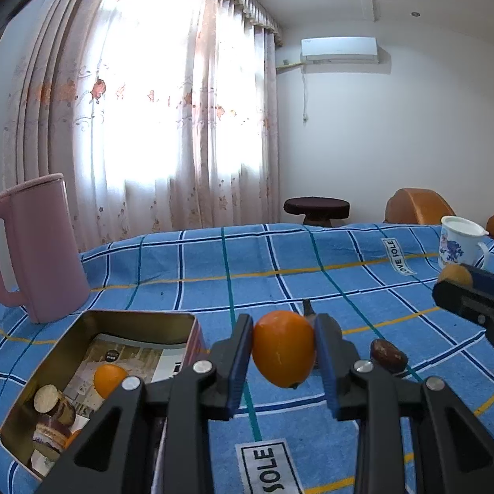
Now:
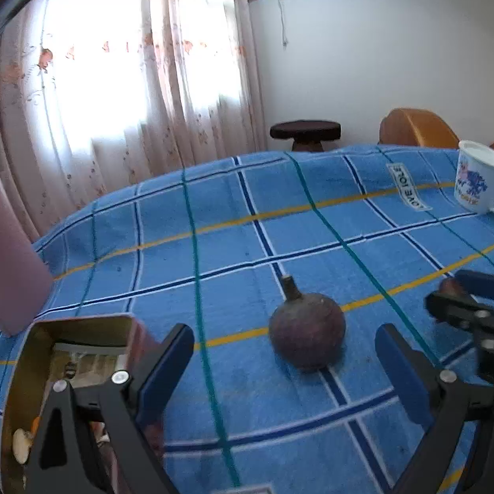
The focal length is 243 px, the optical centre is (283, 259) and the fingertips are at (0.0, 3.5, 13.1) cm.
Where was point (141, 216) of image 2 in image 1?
[184, 256]
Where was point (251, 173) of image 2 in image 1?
[276, 238]
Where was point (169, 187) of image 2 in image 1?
[210, 238]
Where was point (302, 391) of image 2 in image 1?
[309, 378]
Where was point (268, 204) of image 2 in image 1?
[288, 263]
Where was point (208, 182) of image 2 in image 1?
[242, 240]
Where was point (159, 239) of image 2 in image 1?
[199, 277]
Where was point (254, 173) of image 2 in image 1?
[279, 238]
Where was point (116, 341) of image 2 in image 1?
[163, 340]
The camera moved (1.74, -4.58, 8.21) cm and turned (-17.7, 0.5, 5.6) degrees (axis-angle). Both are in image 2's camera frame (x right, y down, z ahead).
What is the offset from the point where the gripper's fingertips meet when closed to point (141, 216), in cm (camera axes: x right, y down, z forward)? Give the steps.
Match in image 1: (184, 256)
Lens distortion: too large to triangulate
Estimated depth ≈ 28.5 cm
Right of the camera ≈ -19.3 cm
Down from the camera ≈ -6.0 cm
From the fingertips = (right, down, depth) - fingertips = (-19.3, -6.0, 28.5) - (0.0, 3.5, 13.1) = (-19.3, -9.5, 15.4) cm
Between the fingers? no
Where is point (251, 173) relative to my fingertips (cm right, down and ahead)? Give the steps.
Match in image 1: (276, 238)
Lens distortion: too large to triangulate
Estimated depth ≈ 30.8 cm
Right of the camera ≈ -4.2 cm
Down from the camera ≈ -11.6 cm
From the fingertips = (right, down, depth) - fingertips = (-4.2, -11.6, 30.8) - (0.0, 3.5, 13.1) = (-4.2, -15.1, 17.7) cm
Between the fingers? no
